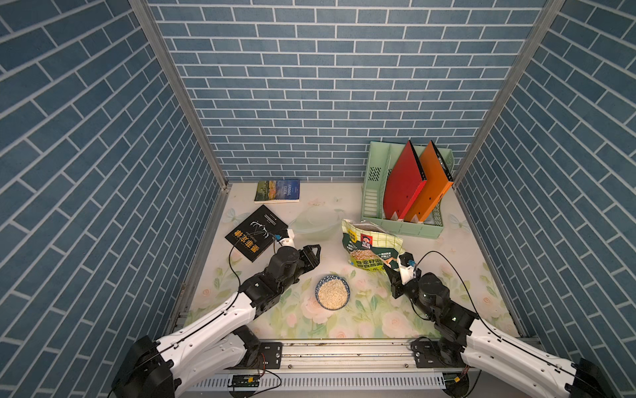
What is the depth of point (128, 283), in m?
0.68
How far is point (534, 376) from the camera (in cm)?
48.7
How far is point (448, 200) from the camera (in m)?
1.17
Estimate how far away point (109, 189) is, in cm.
62.3
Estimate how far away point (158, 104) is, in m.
0.81
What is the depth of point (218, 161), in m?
1.16
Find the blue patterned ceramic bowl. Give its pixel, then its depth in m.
(332, 293), 0.810 m
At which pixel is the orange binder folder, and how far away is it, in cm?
(436, 172), 87.8 cm
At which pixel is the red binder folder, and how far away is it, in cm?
(408, 173), 82.9 cm
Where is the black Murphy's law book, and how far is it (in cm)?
(252, 236), 98.7 cm
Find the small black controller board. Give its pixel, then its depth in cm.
(239, 380), 73.0 cm
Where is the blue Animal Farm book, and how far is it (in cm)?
(267, 191), 118.0 cm
